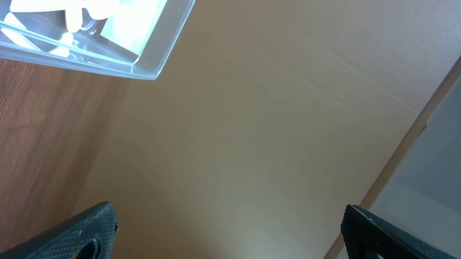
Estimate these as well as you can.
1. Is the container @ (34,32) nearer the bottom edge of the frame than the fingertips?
No.
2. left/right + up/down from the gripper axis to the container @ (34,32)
The in-plane displacement from the gripper axis to the container @ (34,32) amounts to 0.175 metres to the left and 0.063 metres up.
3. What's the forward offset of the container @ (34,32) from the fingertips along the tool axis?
In the gripper's forward direction, the gap from the tips to the container measures 0.152 metres.
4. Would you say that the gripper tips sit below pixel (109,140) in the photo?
Yes.
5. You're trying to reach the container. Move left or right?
From the hand's current position, the container is to the left.
